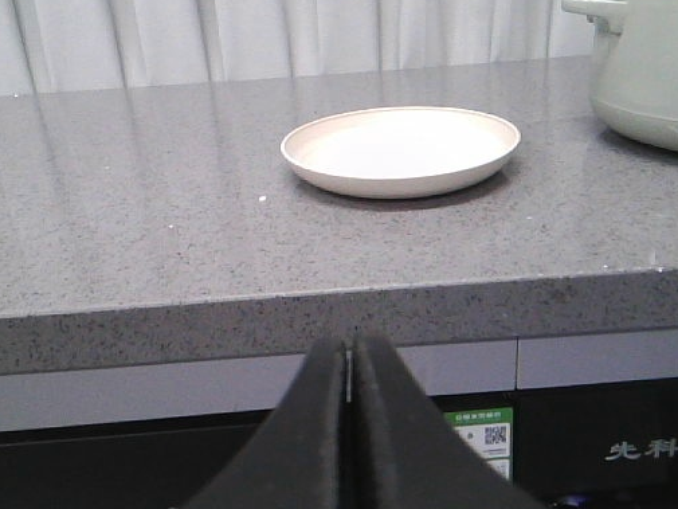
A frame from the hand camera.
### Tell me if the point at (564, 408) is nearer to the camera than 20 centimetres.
no

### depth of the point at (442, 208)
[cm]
47.5 centimetres

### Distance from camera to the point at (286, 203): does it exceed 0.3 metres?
yes

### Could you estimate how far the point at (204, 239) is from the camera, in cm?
45.9 centimetres

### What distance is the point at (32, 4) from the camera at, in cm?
92.2 centimetres

